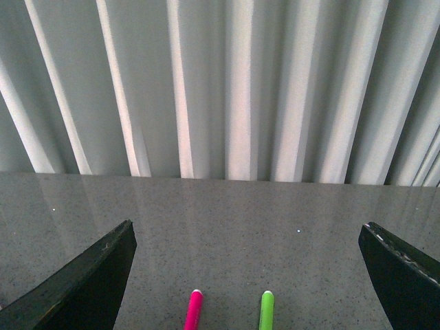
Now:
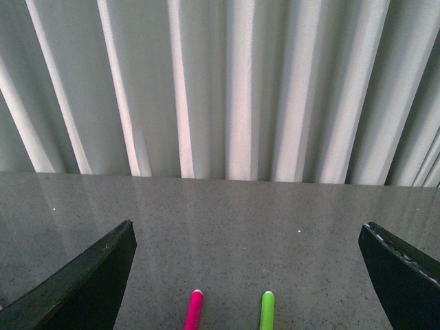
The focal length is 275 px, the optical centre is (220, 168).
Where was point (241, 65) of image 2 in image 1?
[240, 65]
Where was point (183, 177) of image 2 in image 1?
[182, 177]
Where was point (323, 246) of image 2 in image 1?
[323, 246]
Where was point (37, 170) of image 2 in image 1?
[37, 171]
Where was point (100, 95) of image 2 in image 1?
[99, 96]
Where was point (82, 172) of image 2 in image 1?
[81, 173]
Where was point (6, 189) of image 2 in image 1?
[6, 190]
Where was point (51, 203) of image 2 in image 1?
[50, 204]
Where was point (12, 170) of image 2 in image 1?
[12, 170]
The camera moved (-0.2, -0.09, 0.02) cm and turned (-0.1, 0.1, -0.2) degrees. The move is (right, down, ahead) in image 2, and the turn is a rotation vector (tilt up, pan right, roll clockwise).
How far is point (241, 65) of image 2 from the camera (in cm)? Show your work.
Same point in image 1: (240, 65)
Lens distortion: small
With the camera's turn undone = (240, 65) rotated by (0.1, -0.1, 0.2) degrees = (240, 65)
Shift in x = 240 − 241 = -1 px, too small to triangulate
Depth by eye ≈ 52.2 cm
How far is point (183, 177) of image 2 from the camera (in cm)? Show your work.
Same point in image 1: (182, 177)
Lens distortion: small
With the camera's turn undone = (182, 177) rotated by (0.1, -0.1, 0.2) degrees = (181, 176)
Shift in x = 181 − 183 = -2 px, too small to triangulate
Depth by eye ≈ 68.3 cm
